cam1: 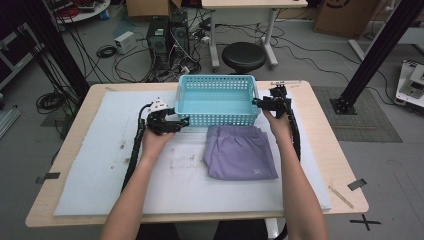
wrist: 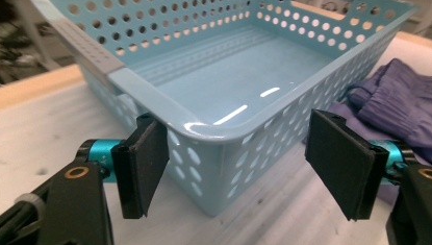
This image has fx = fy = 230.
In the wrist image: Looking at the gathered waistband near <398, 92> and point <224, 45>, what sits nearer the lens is the gathered waistband near <398, 92>.
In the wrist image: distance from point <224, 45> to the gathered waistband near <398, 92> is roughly 0.203 metres
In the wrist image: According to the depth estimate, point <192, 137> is 0.076 metres from the camera.
